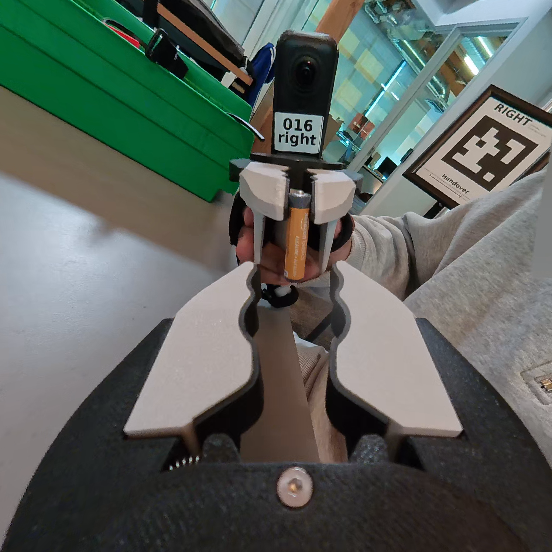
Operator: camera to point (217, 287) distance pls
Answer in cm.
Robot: roughly 10.9 centimetres
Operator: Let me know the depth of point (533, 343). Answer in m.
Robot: roughly 0.198 metres
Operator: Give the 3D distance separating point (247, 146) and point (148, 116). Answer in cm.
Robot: roughly 10.2 centimetres
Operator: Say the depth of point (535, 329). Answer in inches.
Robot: roughly 7.9 inches
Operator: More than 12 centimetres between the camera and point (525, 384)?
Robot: yep
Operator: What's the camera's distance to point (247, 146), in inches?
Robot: roughly 13.5 inches
